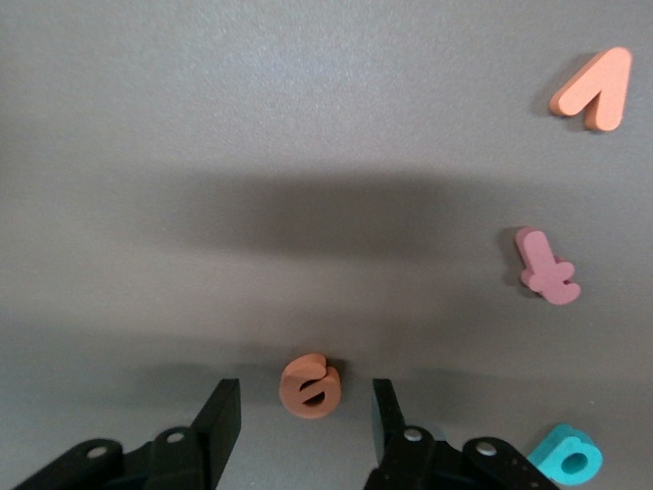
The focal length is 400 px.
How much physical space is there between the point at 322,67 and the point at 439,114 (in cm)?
4.3

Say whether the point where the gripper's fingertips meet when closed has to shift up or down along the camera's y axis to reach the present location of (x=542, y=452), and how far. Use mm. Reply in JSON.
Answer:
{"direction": "down", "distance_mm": 28}

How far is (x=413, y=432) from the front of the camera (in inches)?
4.50

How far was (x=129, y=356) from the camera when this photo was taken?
0.17m

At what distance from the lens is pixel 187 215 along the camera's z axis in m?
0.15

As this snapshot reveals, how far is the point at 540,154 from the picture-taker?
14.1 cm

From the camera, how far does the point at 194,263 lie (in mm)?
153

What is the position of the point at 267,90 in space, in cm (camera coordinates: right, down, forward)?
(-2.1, -5.5, 13.5)

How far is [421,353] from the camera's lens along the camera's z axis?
164mm

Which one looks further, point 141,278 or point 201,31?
point 141,278

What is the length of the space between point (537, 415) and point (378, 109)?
0.15m

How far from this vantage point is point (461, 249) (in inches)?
5.96

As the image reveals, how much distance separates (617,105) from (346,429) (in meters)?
0.16

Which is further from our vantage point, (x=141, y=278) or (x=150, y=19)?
(x=141, y=278)

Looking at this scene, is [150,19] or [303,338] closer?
[150,19]

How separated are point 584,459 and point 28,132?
0.850ft

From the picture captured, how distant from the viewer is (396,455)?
0.338 feet

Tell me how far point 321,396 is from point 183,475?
8.1 centimetres

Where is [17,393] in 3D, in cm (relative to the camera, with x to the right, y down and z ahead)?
(-13.5, 6.2, 17.0)

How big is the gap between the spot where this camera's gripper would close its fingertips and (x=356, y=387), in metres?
0.02

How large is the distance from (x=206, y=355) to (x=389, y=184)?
0.10m

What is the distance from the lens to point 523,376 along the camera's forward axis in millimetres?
167

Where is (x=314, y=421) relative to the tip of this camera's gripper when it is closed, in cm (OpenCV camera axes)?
(0.4, 1.3, 0.9)

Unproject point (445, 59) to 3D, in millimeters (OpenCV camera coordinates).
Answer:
(39, -64, 132)

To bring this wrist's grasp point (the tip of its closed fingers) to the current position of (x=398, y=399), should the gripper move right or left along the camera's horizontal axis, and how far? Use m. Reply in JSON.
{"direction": "right", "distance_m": 0.040}
